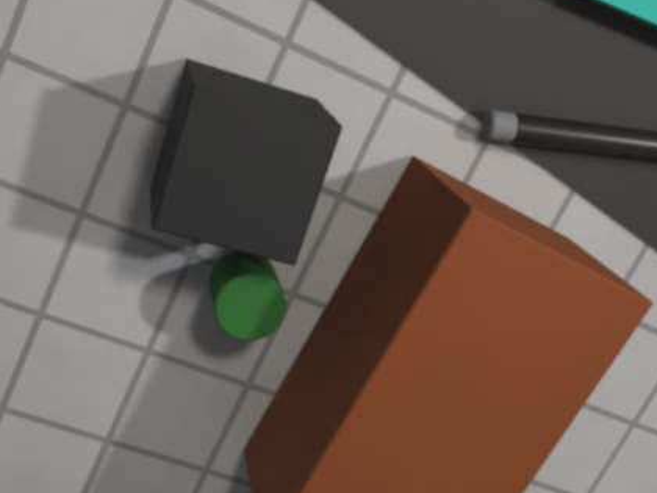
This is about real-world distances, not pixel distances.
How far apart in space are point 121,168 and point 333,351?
10.8 cm

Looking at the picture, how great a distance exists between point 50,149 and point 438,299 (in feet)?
0.507

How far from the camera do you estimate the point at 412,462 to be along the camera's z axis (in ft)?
1.081

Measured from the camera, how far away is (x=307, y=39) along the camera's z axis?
0.343 metres

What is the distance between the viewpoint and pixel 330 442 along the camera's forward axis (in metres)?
0.321

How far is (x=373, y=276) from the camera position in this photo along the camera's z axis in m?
0.350

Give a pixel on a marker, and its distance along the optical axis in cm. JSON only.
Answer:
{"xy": [598, 138], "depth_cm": 36.6}

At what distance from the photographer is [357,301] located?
353 mm

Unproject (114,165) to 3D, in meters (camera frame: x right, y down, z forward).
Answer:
(-0.081, -0.031, 0.345)

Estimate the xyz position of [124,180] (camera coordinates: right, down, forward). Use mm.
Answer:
(-78, -25, 348)

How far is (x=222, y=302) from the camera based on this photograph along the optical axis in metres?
0.341

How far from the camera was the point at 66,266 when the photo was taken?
355 millimetres

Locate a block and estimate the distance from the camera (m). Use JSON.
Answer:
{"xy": [241, 163], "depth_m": 0.301}

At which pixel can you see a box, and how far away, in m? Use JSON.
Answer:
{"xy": [432, 390], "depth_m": 0.321}

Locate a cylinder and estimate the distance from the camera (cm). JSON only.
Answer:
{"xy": [246, 296], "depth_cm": 34.2}

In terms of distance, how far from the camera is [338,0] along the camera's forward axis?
13.38 inches
